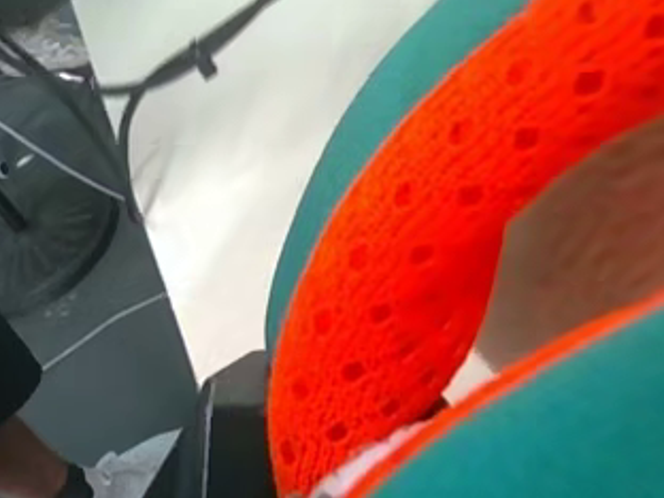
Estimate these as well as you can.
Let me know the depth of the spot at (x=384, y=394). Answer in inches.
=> 2.5 in
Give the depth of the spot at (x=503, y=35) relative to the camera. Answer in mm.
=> 60 mm
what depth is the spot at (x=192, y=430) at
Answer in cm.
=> 7.3 cm
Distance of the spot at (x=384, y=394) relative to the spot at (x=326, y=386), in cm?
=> 0.4 cm
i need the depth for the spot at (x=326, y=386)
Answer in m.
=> 0.063 m
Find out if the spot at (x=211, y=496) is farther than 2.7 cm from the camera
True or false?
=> True
